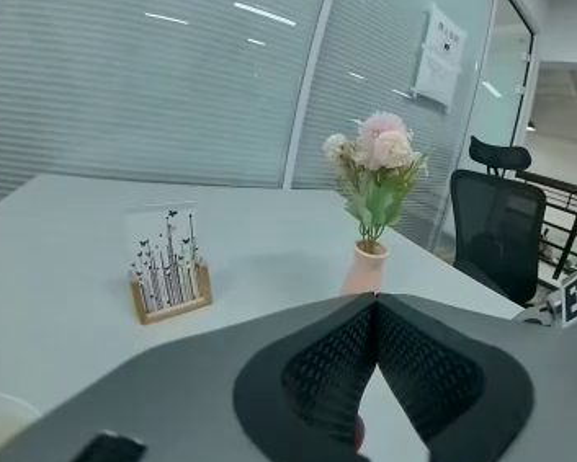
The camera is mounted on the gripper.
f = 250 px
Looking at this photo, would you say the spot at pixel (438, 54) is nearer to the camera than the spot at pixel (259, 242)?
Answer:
no
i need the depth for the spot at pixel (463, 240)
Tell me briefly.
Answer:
That's 33.6 inches.
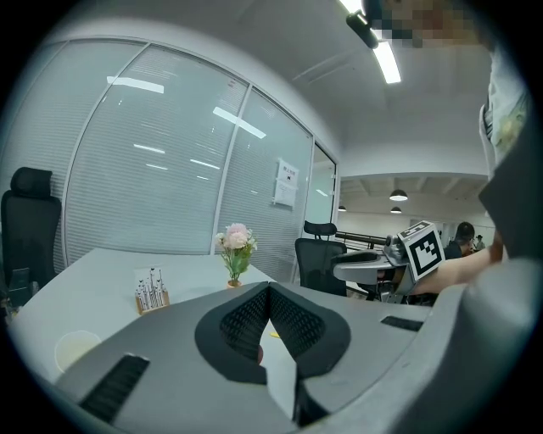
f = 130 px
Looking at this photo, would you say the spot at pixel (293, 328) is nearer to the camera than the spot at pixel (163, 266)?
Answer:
yes
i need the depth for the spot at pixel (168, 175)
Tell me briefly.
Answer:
That's 26.6 inches.
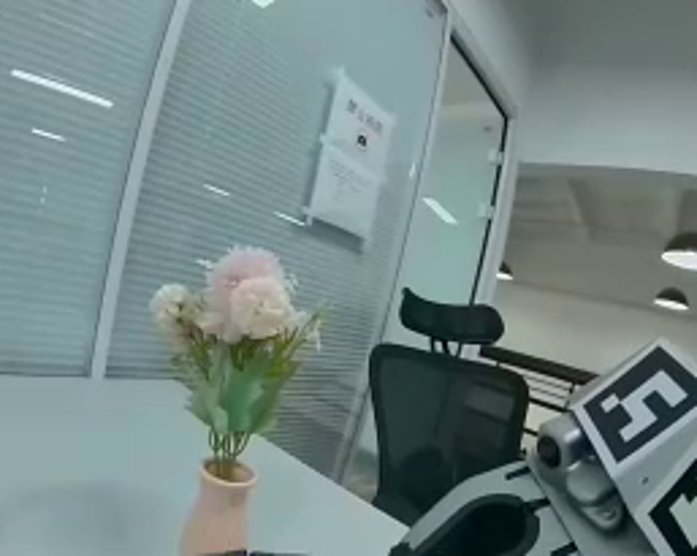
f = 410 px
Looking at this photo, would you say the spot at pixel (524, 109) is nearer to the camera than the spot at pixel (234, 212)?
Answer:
no
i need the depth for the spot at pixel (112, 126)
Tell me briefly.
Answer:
That's 29.6 inches.
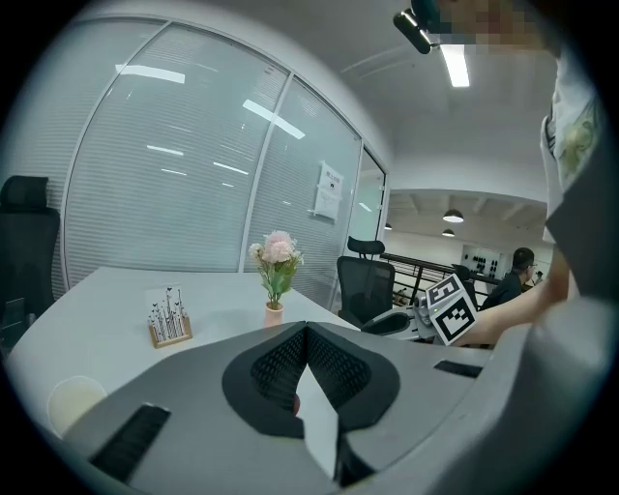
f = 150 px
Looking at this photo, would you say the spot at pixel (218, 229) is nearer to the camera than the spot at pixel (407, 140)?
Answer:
yes
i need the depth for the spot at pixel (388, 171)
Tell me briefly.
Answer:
That's 83.2 inches.
